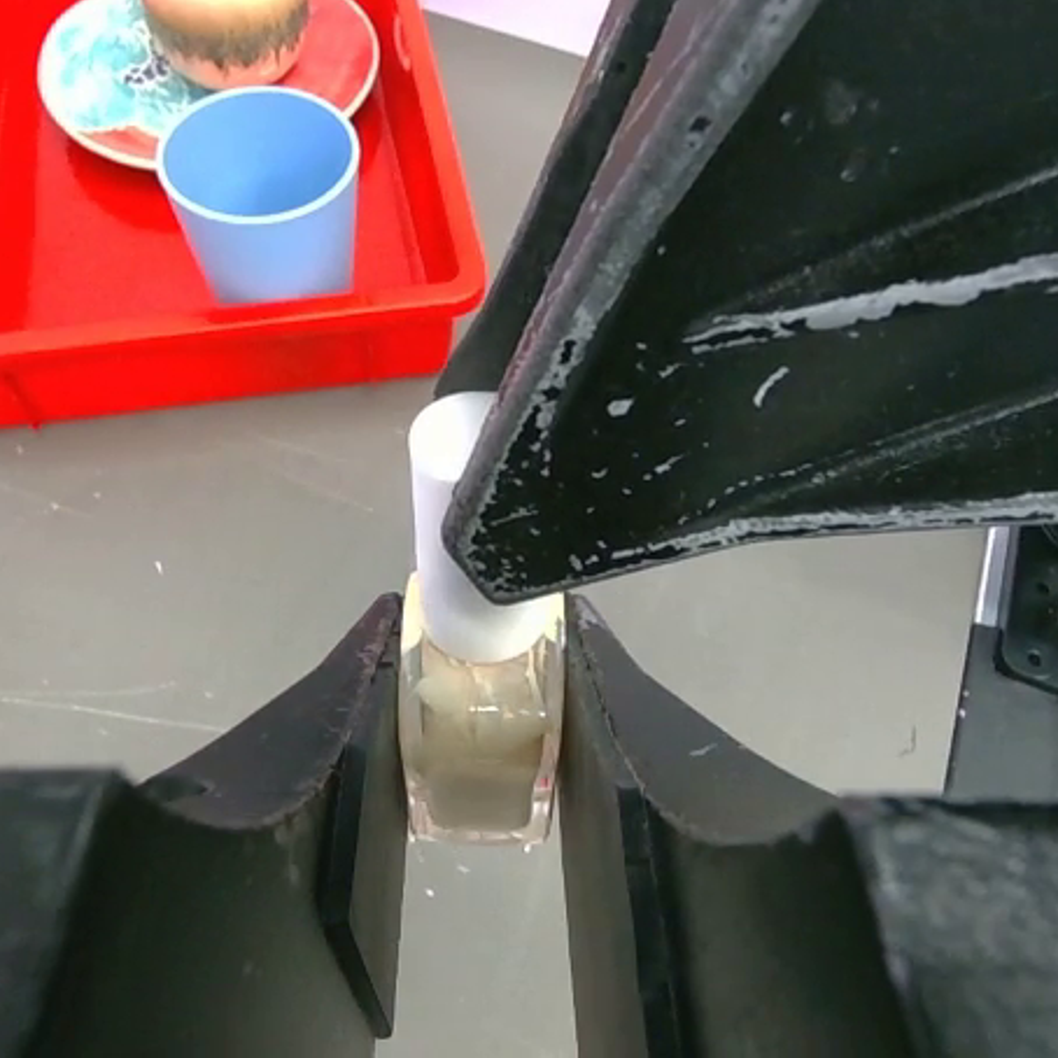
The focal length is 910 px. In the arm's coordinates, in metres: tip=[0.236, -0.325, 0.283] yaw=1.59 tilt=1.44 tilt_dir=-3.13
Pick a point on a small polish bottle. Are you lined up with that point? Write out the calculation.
Small polish bottle: pixel (478, 660)
Spot straight below the gripper: (483, 617)
Offset right in the image ≈ 0.000 m
Offset up in the image ≈ -0.021 m
Image right, in the arm's axes = (cos(yaw), sin(yaw)) = (cos(1.59), sin(1.59)) = (-0.019, 1.000)
Image up, in the arm's axes = (-sin(yaw), cos(yaw)) = (-1.000, -0.019)
Move = offset right × image right + offset up × image up = 0.000 × (-0.019, 1.000) + (-0.021) × (-1.000, -0.019) = (0.021, 0.000) m
Goal = tip + move = (0.236, -0.325) + (0.021, 0.000) = (0.257, -0.325) m
Distance to move = √(0.021² + 0.000²) = 0.021 m
Lined up (within 0.02 m)? 0.021 ≥ 0.02, so no
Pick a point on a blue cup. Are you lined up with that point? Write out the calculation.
Blue cup: pixel (257, 166)
Spot straight below the gripper: (483, 617)
Offset right in the image ≈ -0.108 m
Offset up in the image ≈ 0.309 m
Image right, in the arm's axes = (cos(yaw), sin(yaw)) = (cos(1.59), sin(1.59)) = (-0.019, 1.000)
Image up, in the arm's axes = (-sin(yaw), cos(yaw)) = (-1.000, -0.019)
Move = offset right × image right + offset up × image up = -0.108 × (-0.019, 1.000) + 0.309 × (-1.000, -0.019) = (-0.307, -0.114) m
Goal = tip + move = (0.236, -0.325) + (-0.307, -0.114) = (-0.071, -0.439) m
Distance to move = √((-0.307)² + (-0.114)²) = 0.327 m
Lined up (within 0.02 m)? 0.327 ≥ 0.02, so no
